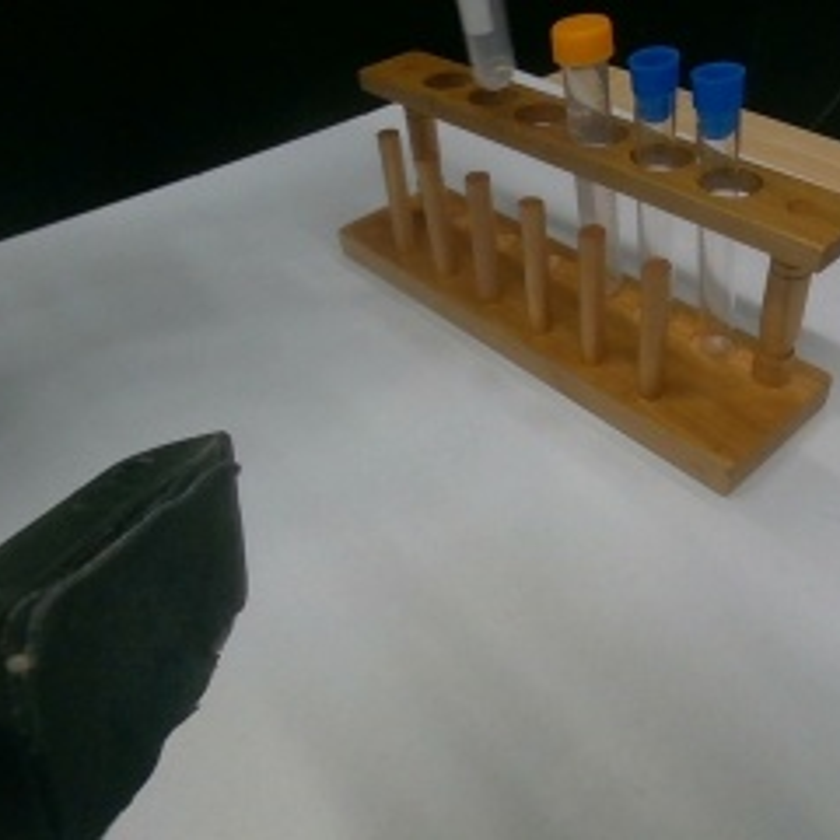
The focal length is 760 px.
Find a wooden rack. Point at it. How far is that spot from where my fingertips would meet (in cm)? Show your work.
Where the fingertips would meet: pixel (594, 463), depth ~ 11.2 cm
Wooden rack: pixel (712, 411), depth ~ 27.9 cm
Ahead = object depth - fingertip depth = 27.9 - 11.2 = 16.7 cm
Right of the fingertips ~ 5.6 cm
Down from the fingertips ~ -0.9 cm
Distance = sqrt(ahead**2 + right**2 + down**2) = sqrt(16.7**2 + 5.6**2 + (-0.9)**2) = 17.6 cm
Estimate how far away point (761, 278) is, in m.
0.366
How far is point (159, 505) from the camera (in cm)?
7.1
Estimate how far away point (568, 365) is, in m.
0.303
